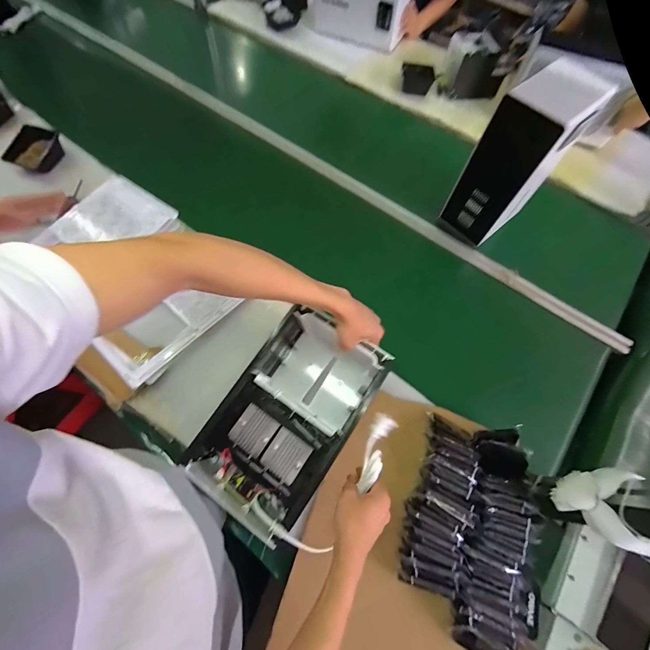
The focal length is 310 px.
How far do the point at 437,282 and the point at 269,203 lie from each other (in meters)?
0.791

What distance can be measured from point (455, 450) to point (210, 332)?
1.939ft

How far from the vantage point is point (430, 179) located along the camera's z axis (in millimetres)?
1281

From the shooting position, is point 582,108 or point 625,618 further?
point 582,108

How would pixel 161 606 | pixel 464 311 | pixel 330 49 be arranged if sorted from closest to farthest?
pixel 161 606 → pixel 464 311 → pixel 330 49

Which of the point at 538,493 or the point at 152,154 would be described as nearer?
the point at 538,493

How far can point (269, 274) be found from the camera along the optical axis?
37.9cm

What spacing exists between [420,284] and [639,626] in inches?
33.11

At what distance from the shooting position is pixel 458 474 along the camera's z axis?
0.577 meters

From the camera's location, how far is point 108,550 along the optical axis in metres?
0.224

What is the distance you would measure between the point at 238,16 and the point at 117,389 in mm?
1696

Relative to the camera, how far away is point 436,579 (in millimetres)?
518

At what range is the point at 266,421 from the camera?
56.0 centimetres

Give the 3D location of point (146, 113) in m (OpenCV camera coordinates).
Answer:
(-0.750, -0.889, 1.314)

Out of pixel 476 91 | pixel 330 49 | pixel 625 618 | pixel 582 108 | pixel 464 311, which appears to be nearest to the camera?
pixel 625 618

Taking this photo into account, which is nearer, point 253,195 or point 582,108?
point 582,108

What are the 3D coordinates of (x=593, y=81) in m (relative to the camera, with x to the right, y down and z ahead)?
(0.548, -0.497, 0.644)

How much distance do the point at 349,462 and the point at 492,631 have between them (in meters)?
0.328

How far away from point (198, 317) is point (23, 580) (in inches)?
24.49

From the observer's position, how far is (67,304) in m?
0.223

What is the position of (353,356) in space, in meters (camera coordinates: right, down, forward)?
(0.066, 0.075, 0.729)

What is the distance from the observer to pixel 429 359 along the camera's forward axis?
3.535 ft

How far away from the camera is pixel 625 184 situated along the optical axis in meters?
1.040
